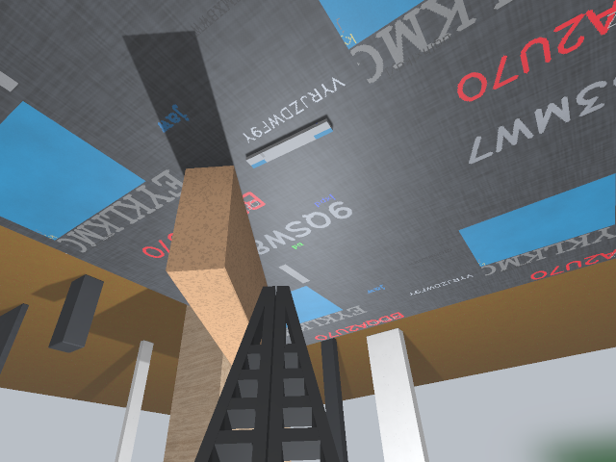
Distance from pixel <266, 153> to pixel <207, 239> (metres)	0.08 metres
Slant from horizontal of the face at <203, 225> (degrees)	90 deg
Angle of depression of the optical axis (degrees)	36 deg
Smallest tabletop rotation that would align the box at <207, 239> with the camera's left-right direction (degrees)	87 deg
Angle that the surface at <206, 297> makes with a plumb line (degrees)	90 deg
